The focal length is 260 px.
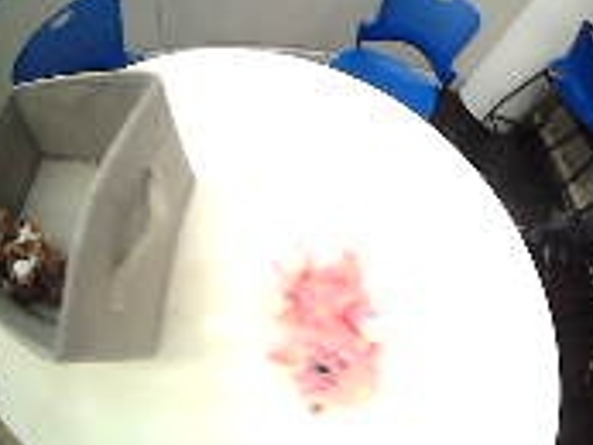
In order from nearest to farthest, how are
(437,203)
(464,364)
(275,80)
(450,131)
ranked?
(464,364) → (437,203) → (275,80) → (450,131)

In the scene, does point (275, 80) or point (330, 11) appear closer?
point (275, 80)

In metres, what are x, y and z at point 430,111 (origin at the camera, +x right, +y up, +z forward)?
(0.502, 0.462, 0.885)

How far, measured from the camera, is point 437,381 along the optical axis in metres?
0.251

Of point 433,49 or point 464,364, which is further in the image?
point 433,49

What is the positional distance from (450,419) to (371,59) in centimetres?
126.1

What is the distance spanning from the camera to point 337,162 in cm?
38.0

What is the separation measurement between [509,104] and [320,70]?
1.696 metres

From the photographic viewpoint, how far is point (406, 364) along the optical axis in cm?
26.3

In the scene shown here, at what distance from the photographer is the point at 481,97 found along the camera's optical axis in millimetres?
1404

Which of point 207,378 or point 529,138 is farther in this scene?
point 529,138

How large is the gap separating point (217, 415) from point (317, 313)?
163mm

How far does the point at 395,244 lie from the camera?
329 millimetres

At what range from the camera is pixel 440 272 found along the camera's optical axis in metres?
0.313

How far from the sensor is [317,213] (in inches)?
13.51

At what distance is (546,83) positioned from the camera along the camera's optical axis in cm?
102.6

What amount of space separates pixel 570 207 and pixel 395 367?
8.027ft

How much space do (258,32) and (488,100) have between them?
5.321 feet

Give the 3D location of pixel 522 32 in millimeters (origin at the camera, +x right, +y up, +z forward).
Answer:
(1260, 1269, 932)

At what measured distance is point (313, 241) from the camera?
32.8cm

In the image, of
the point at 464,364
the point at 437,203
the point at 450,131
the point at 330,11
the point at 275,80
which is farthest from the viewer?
the point at 450,131

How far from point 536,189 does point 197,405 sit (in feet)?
7.566

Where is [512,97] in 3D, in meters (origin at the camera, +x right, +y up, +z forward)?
(1.384, 0.913, 1.216)
